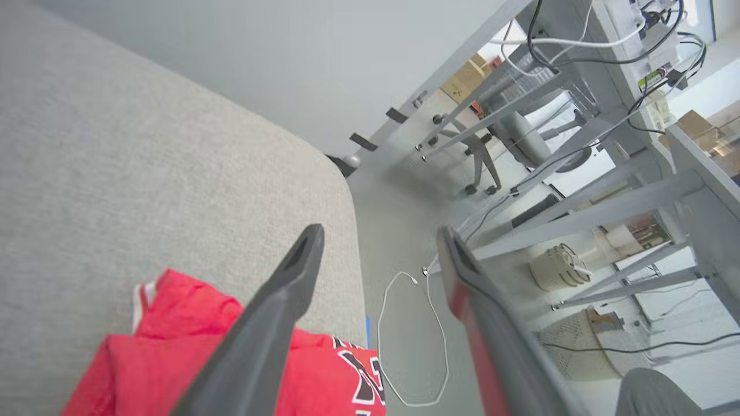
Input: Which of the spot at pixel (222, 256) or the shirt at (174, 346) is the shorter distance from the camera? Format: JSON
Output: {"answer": "shirt at (174, 346)"}
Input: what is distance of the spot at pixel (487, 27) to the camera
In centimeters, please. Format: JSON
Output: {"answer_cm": 43.9}
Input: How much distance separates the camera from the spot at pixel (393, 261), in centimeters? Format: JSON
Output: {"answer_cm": 106.8}
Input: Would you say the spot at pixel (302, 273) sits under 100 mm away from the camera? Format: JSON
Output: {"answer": true}
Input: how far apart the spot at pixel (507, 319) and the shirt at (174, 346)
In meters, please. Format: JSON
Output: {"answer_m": 0.159}
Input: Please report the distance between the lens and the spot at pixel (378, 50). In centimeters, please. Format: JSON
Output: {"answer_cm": 47.2}
